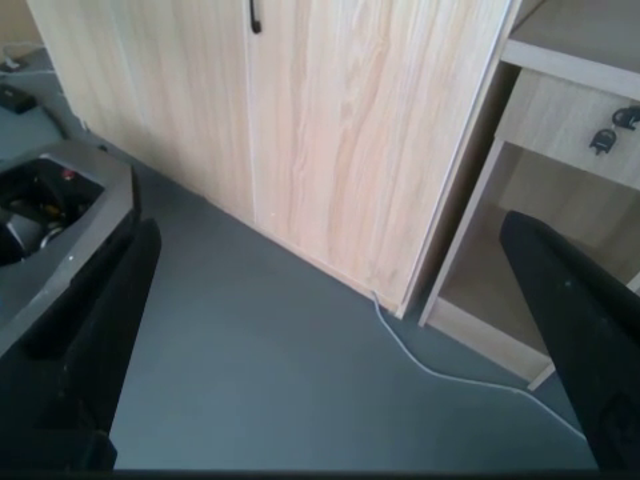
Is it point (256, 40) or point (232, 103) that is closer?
point (256, 40)

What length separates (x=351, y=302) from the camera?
1024 mm

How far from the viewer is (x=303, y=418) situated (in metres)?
0.855

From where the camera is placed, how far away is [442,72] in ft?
2.050

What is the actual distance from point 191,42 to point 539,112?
0.617 meters

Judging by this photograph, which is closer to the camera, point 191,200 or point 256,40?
point 256,40

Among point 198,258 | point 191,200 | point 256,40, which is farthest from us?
point 191,200

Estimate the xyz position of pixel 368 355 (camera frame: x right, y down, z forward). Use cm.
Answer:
(10.3, 24.5, 95.0)

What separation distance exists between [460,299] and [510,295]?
10.5cm

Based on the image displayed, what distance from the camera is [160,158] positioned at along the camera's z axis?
1.124m

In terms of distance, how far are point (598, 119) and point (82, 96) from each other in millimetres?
1172

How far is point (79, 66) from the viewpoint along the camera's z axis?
1.085 metres

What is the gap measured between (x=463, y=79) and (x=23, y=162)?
920 mm

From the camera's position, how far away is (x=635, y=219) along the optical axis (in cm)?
83.1

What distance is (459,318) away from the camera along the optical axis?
0.944 metres

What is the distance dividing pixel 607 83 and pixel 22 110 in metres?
1.497

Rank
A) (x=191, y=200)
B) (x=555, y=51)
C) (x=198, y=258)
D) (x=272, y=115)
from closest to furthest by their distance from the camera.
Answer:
1. (x=555, y=51)
2. (x=272, y=115)
3. (x=198, y=258)
4. (x=191, y=200)

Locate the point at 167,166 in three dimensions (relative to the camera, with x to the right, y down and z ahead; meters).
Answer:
(-0.397, -0.194, 1.129)

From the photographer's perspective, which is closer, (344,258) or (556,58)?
(556,58)

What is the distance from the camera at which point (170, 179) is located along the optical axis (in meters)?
1.200

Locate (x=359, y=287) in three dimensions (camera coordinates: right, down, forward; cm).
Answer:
(8.9, 10.6, 101.3)

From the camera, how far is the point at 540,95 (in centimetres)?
59.0

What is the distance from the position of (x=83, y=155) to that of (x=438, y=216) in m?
0.777
